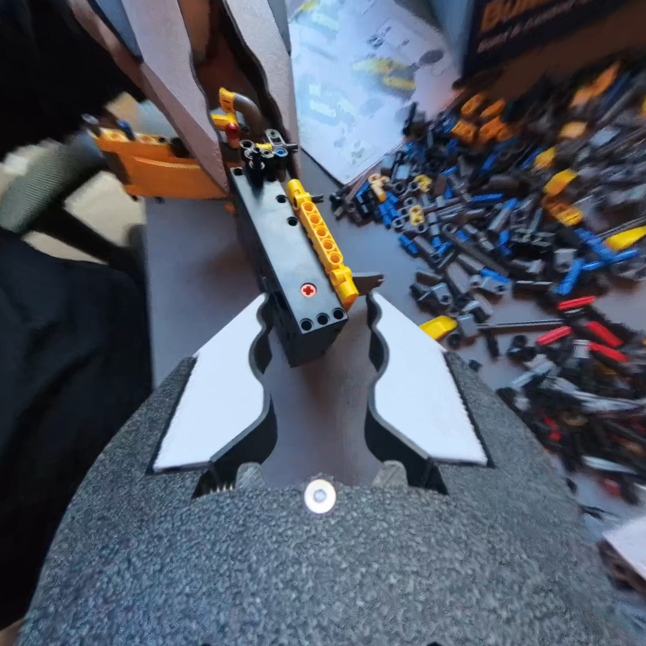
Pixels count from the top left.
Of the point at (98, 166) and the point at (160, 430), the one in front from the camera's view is the point at (160, 430).
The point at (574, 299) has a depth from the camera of 15 cm.
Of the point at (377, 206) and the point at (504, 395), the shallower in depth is the point at (504, 395).
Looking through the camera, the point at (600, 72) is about 16 cm away.
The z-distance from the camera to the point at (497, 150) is 17 cm.
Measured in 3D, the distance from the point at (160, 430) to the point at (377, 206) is 19 cm.
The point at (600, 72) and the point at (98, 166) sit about 50 cm from each other.
